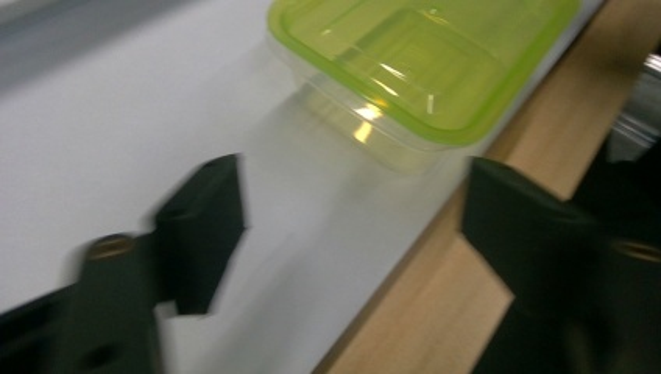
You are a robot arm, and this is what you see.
What distance is the wooden edge strip located at x=435, y=296 from the camera at?
Answer:
16.7 centimeters
What distance is the container located at x=424, y=66 from the camera at?
Answer:
21.7 centimeters
What distance is the spot at x=604, y=24 from the camera at?
Answer:
28.4 centimeters
What distance is the spot at x=270, y=351 from the camera at?
Answer:
13.3 centimeters
What distance is the spot at x=186, y=173 from the camera at?
Answer:
16.6 centimeters
What distance is the spot at x=208, y=206 from the camera at?
Answer:
7.7 centimeters
